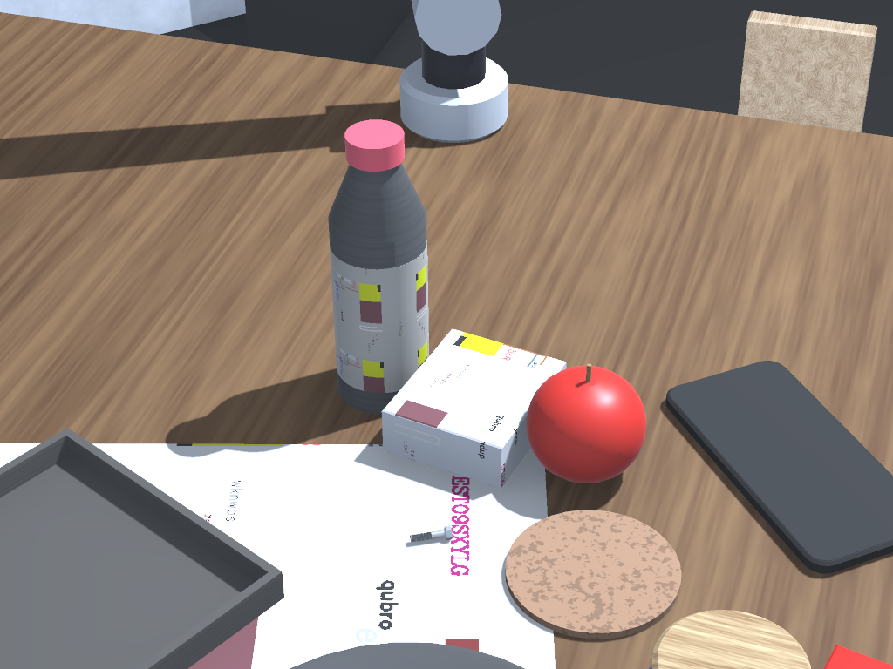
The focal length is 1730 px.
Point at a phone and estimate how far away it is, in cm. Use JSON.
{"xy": [792, 462], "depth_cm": 90.0}
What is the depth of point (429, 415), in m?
0.902
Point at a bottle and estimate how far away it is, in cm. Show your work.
Position in the image: (378, 269)
Endpoints: (331, 269), (426, 264)
Span in the image = √((426 - 331)² + (269 - 264)²) = 95 px
True span ≈ 5.0 cm
Distance = focal length · true span / span in the image = 1730 · 5.0 / 95 = 91.1 cm
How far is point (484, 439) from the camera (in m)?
0.886
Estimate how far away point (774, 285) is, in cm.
104.6
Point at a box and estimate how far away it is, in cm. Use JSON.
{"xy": [467, 408], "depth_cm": 90.7}
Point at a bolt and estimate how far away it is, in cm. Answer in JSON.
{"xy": [432, 535], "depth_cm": 86.3}
